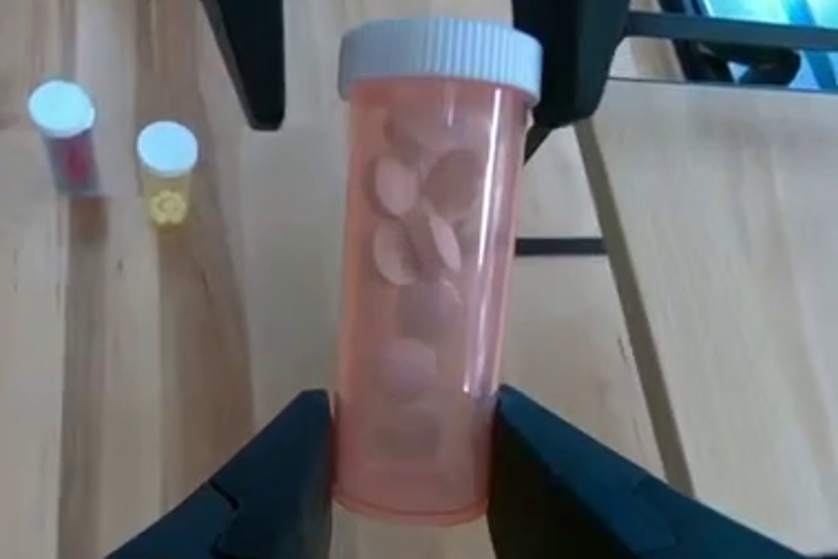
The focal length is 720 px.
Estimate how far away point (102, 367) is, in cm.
34.0
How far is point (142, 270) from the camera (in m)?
0.363
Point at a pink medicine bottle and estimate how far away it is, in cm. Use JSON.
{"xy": [441, 76], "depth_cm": 9.7}
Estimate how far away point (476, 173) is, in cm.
10.0
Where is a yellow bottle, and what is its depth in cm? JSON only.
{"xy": [164, 140], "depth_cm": 32.4}
